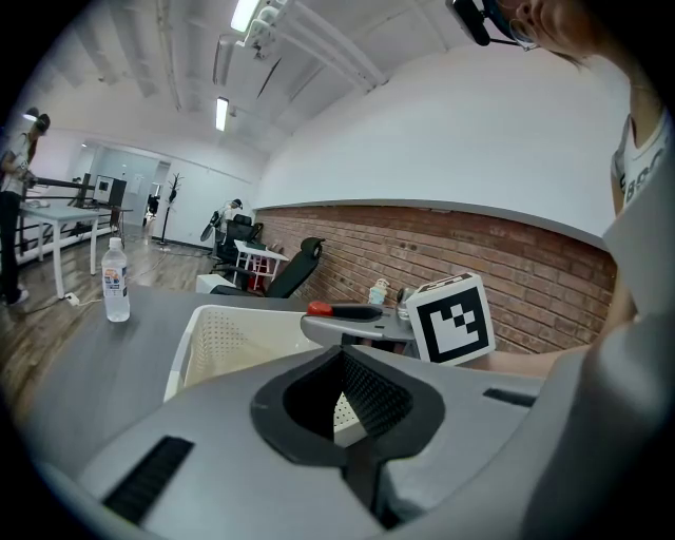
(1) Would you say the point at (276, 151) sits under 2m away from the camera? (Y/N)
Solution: N
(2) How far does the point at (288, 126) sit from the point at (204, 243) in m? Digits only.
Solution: 3.63
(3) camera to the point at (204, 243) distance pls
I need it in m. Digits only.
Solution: 3.61
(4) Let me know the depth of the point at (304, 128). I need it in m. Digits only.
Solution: 2.31
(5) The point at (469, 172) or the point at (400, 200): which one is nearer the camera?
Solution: point at (469, 172)
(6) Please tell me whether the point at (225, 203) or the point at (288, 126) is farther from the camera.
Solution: point at (225, 203)
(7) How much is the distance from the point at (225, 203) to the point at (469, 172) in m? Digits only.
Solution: 5.00
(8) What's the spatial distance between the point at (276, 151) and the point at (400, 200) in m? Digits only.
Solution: 4.21
